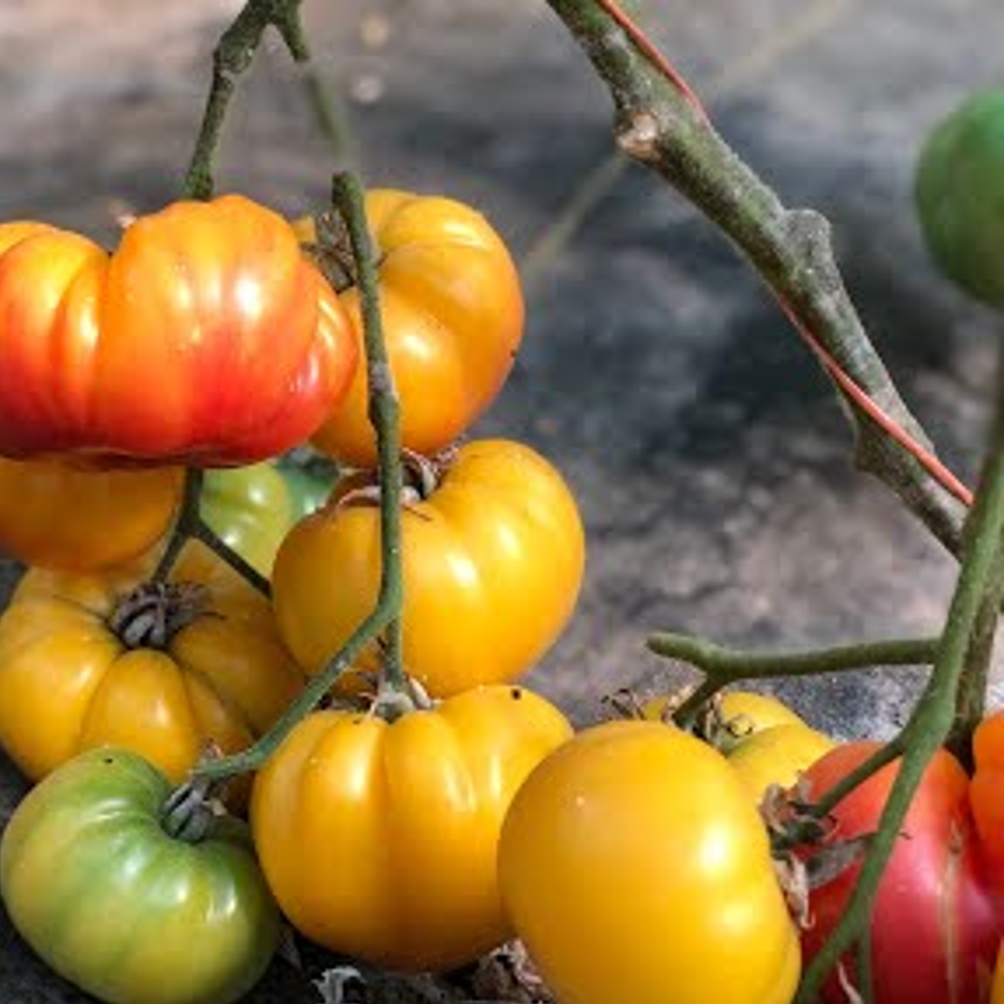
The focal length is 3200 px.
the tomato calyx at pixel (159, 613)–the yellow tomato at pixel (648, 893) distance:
20.1 centimetres
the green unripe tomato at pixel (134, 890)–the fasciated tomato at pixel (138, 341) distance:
11.9 centimetres
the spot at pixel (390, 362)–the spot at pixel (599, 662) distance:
17.7 centimetres
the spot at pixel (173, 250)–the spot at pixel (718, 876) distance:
18.7 centimetres
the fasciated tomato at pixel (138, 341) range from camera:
67.3 centimetres
